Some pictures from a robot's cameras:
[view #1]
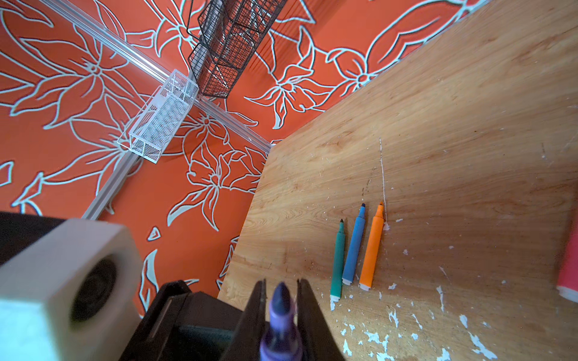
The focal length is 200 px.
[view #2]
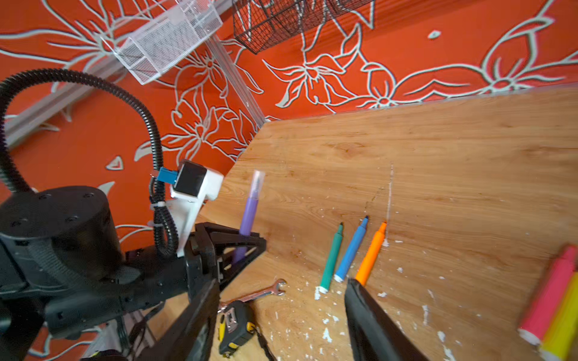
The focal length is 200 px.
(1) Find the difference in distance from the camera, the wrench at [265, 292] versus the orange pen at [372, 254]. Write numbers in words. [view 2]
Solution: fifty-five millimetres
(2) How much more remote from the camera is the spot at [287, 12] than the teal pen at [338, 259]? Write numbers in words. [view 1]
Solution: one hundred forty-five millimetres
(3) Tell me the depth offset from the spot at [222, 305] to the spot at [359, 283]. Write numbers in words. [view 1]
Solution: one hundred sixty-six millimetres
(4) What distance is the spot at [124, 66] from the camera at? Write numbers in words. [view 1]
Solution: seven hundred three millimetres
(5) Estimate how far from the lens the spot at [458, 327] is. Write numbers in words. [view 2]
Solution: two hundred forty-four millimetres
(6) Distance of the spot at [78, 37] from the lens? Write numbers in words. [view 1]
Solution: six hundred forty-seven millimetres
